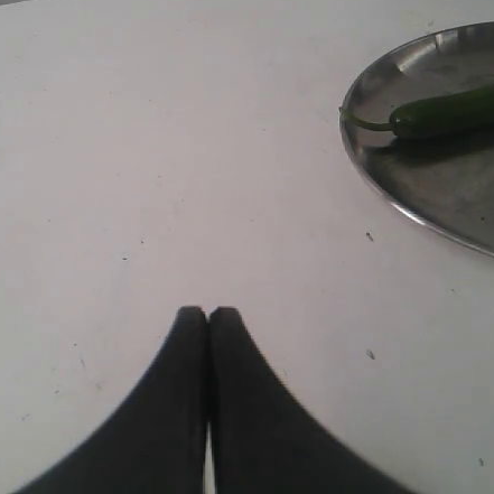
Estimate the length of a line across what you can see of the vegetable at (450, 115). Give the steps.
Physical span ≈ 2.4 cm
Endpoints: (445, 95), (454, 132)
Apparent span = √((454 - 445)² + (132 - 95)²) = 38 px
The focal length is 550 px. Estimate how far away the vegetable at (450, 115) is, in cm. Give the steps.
Distance = focal length × physical span / apparent span = 550 × 2.4 / 38 = 34.7 cm
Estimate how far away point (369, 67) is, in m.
0.40
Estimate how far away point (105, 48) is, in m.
0.55
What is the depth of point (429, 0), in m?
0.51
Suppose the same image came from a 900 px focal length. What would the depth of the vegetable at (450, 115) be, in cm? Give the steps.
Distance = focal length × physical span / apparent span = 900 × 2.4 / 38 = 56.8 cm
